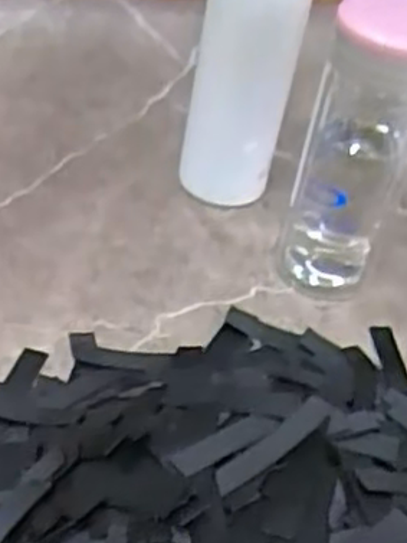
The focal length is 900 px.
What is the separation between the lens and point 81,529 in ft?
1.280

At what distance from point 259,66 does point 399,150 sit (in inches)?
4.55

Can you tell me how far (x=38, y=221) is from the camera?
2.012 feet

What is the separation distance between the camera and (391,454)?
0.448m

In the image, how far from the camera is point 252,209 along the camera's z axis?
2.164ft

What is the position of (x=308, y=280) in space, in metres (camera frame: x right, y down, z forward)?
(0.071, 0.006, 0.619)

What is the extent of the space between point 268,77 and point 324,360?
20.5cm

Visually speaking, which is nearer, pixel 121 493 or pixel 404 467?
pixel 121 493

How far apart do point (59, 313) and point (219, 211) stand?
6.24 inches

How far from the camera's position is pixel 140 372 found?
0.517m

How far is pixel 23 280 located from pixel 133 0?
365 mm

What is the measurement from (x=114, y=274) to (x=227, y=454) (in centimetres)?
20.6

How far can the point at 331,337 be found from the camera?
56.8cm

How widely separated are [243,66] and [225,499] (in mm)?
326

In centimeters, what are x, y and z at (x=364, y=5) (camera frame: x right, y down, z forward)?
(8.8, -14.6, 50.7)

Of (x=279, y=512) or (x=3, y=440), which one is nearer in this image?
(x=279, y=512)

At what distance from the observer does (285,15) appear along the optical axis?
580 millimetres

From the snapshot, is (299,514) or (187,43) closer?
(299,514)

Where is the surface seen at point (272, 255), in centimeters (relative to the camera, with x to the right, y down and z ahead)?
(4.7, -1.1, 62.5)

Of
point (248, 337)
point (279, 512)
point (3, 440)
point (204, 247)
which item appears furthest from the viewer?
point (204, 247)

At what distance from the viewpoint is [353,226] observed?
612mm

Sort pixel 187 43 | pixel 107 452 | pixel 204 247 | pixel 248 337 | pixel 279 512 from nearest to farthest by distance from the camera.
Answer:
pixel 279 512 → pixel 107 452 → pixel 248 337 → pixel 204 247 → pixel 187 43

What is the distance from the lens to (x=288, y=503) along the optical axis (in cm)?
38.7
